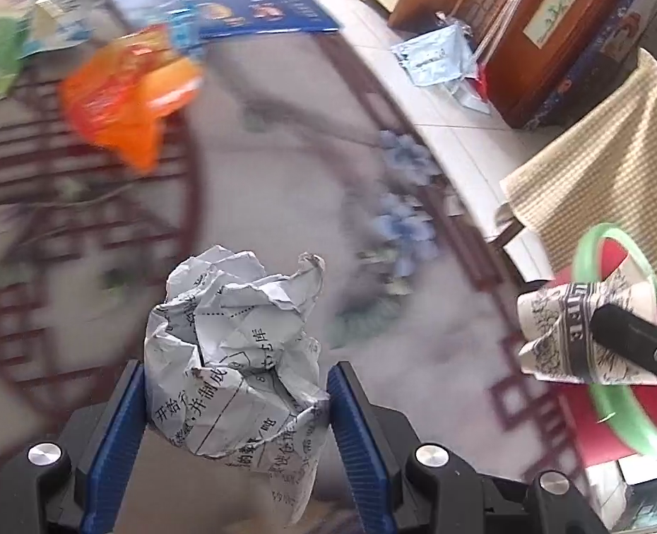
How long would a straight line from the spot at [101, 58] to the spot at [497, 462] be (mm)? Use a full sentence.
The straight-line distance between the spot at [101, 58] and the spot at [497, 462] is 409 millimetres.
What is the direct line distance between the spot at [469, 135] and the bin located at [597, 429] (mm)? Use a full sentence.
Measured in 3D, the distance from the spot at [469, 135] to the bin located at [597, 429] is 1895 millimetres.
